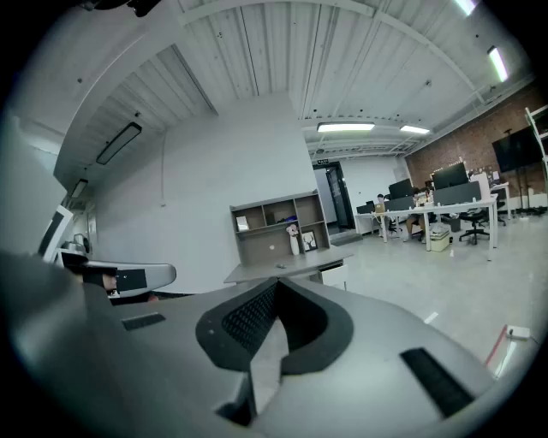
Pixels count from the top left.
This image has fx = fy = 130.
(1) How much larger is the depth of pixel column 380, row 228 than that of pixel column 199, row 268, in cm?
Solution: 190.2
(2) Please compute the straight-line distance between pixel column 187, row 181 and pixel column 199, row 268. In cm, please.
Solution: 82.1
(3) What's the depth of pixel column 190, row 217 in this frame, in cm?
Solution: 105.0
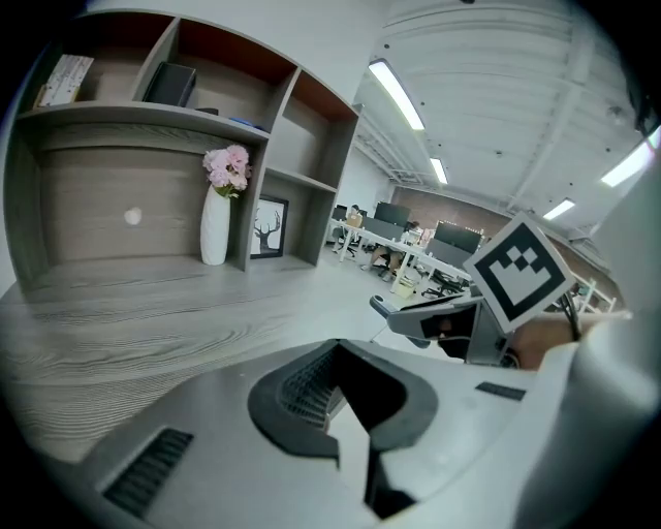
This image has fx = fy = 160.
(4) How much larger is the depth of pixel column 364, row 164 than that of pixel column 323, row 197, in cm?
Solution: 304.2
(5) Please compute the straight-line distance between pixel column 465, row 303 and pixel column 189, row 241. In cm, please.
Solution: 56.5
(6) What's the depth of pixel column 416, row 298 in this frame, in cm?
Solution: 227.7
